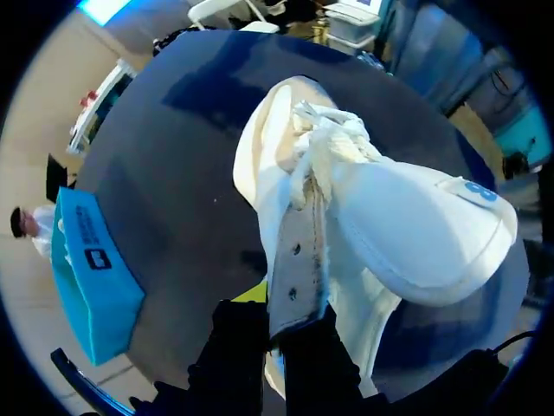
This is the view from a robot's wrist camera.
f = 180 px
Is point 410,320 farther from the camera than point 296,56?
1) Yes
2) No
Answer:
2
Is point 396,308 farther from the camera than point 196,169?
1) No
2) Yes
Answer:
1
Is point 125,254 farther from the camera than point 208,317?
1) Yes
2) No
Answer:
1
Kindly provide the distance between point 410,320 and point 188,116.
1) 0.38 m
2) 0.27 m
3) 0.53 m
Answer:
3
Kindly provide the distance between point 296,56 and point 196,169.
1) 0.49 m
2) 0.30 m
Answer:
2
